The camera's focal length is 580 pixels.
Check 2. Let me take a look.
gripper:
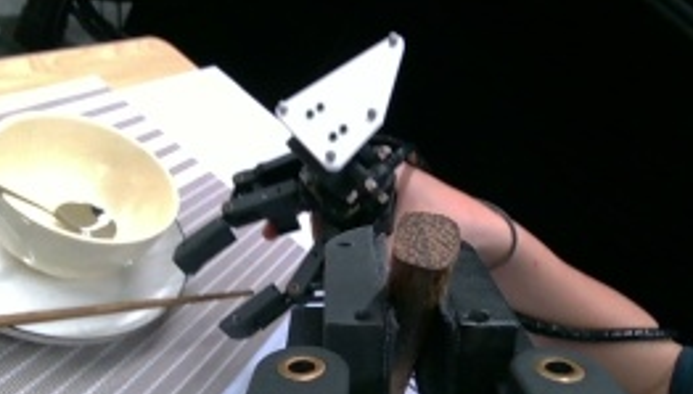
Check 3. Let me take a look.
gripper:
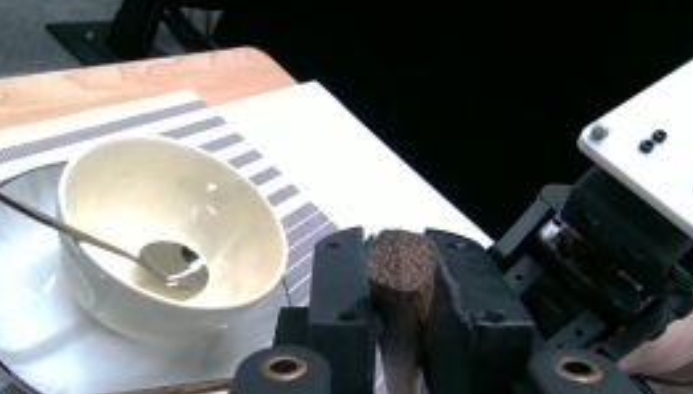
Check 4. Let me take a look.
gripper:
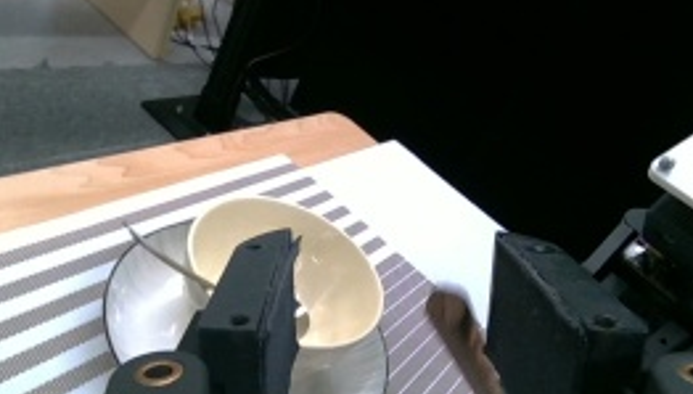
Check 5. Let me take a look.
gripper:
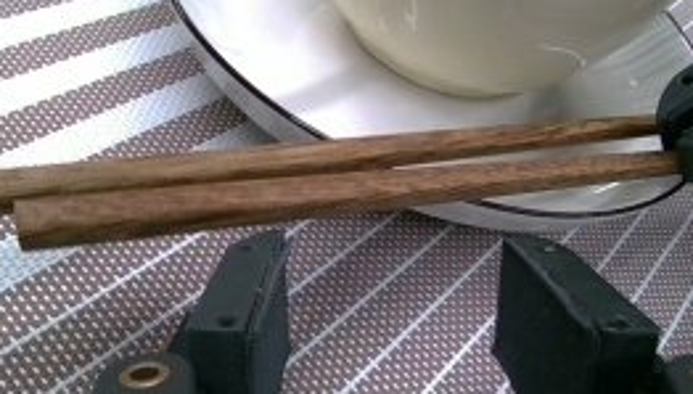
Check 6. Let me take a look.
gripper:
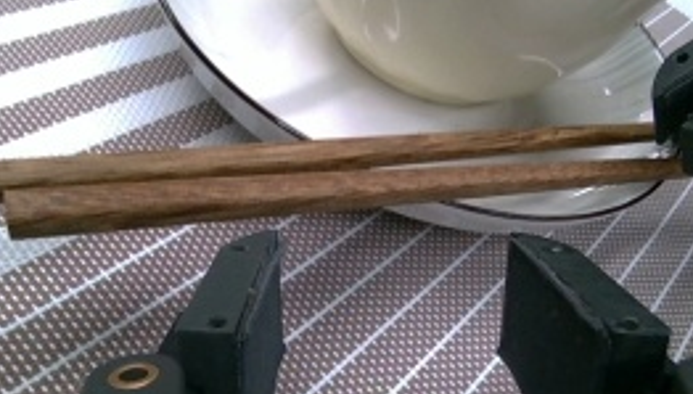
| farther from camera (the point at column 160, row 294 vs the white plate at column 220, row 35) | The white plate at column 220, row 35 |
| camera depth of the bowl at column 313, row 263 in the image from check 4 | 384 millimetres |
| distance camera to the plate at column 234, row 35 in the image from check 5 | 173 millimetres |
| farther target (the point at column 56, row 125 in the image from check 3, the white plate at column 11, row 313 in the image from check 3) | The point at column 56, row 125 in the image from check 3 |
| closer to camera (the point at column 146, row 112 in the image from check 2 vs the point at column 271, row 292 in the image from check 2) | The point at column 271, row 292 in the image from check 2 |
